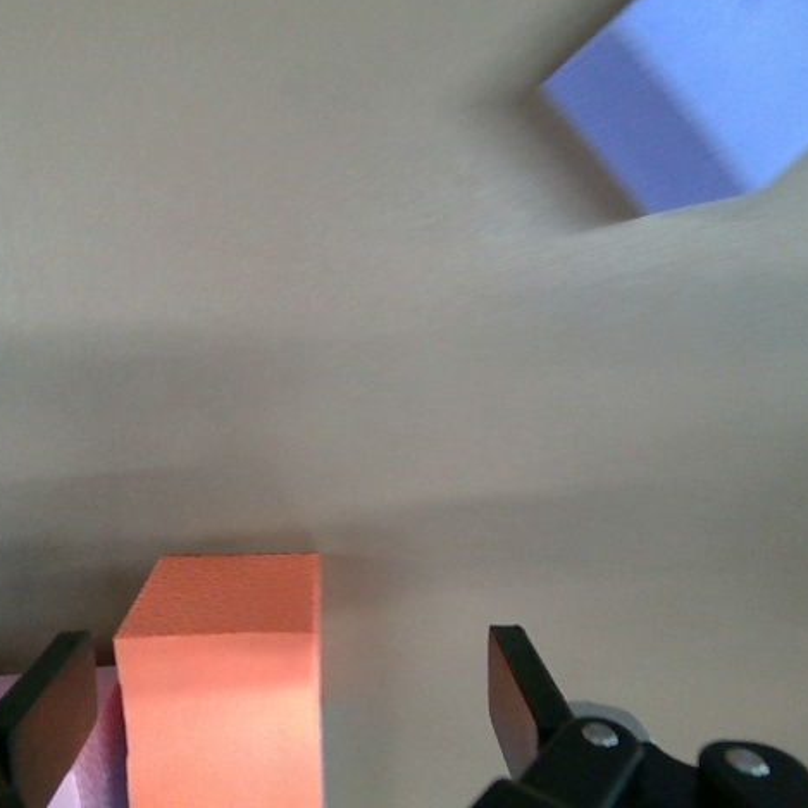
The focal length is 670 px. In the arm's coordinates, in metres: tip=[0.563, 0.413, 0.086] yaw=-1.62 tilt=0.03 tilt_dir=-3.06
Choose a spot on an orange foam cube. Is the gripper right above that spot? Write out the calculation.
Orange foam cube: pixel (224, 688)
Going straight down, the gripper lands at: (304, 521)
Offset right in the picture ≈ -0.022 m
Offset up in the picture ≈ -0.031 m
Picture right, in the arm's axes = (cos(yaw), sin(yaw)) = (cos(-1.62), sin(-1.62)) = (-0.049, -0.999)
Picture up, in the arm's axes = (-sin(yaw), cos(yaw)) = (0.999, -0.049)
Move = offset right × picture right + offset up × picture up = -0.022 × (-0.049, -0.999) + (-0.031) × (0.999, -0.049) = (-0.030, 0.023) m
New position = tip + move = (0.563, 0.413) + (-0.030, 0.023) = (0.533, 0.436) m
Length of the move = √((-0.030)² + 0.023²) = 0.038 m
Lined up (within 0.02 m)? 0.038 ≥ 0.02, so no
